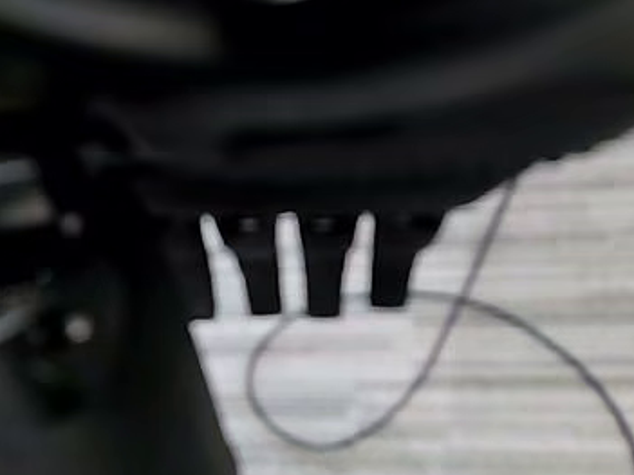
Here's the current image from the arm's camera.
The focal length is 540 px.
### Of the two, the point at (457, 195) and the point at (233, 383), which one is farther back?
the point at (233, 383)

### What distance is the point at (566, 342) from the camera at?
22 in

### If you stretched a string from the point at (566, 342) straight to the point at (210, 416), how long would it be?
22 in

